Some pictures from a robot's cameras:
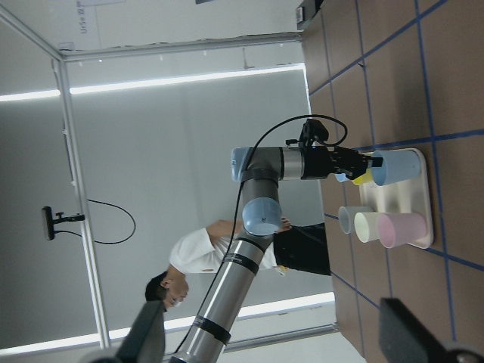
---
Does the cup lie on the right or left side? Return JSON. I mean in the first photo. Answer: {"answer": "right"}
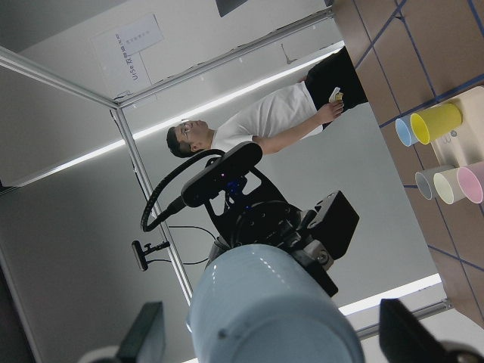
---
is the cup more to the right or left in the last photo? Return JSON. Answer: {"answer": "right"}
